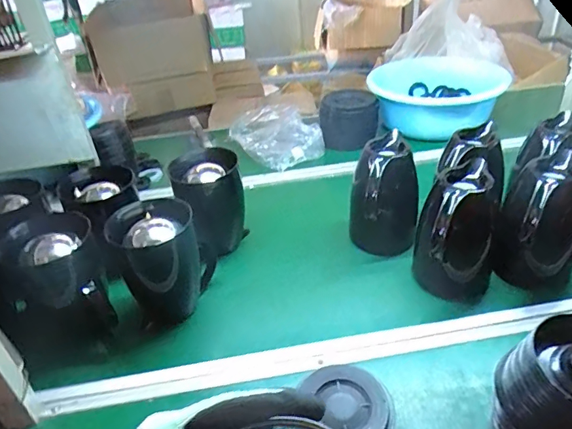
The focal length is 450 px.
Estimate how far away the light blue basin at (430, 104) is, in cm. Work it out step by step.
Endpoints: (365, 82), (512, 82)
Physical size ≈ 42.3 cm
Size in the image = 512 - 365 = 147 px
Depth = focal length * physical size / size in the image = 450 * 42.3 / 147 = 129.5 cm
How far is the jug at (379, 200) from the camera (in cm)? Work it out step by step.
Endpoints: (394, 129), (388, 256)
Physical size ≈ 23.8 cm
Size in the image = sqrt((394 - 388)^2 + (256 - 129)^2) = 127 px
Depth = focal length * physical size / size in the image = 450 * 23.8 / 127 = 84.3 cm
